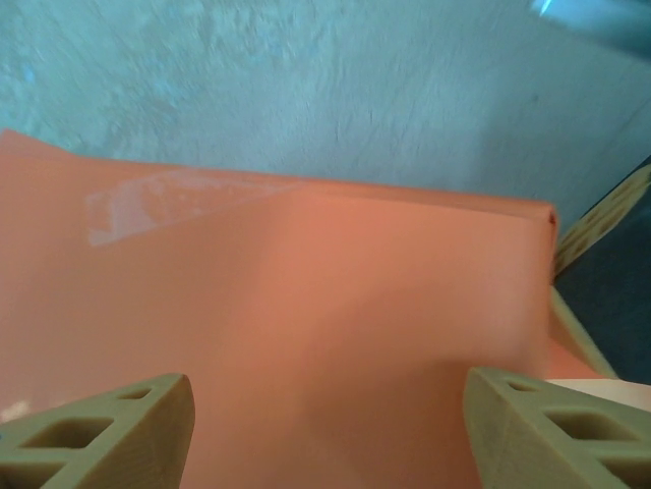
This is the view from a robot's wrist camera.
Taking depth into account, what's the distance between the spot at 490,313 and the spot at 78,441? 9.3cm
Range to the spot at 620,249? 10.1cm
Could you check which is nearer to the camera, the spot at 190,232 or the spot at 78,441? the spot at 78,441
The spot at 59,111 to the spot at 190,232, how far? 17.7cm
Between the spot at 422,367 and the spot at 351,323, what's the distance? 2.1cm
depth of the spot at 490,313 9.8cm
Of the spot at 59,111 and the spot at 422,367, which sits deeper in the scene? the spot at 59,111
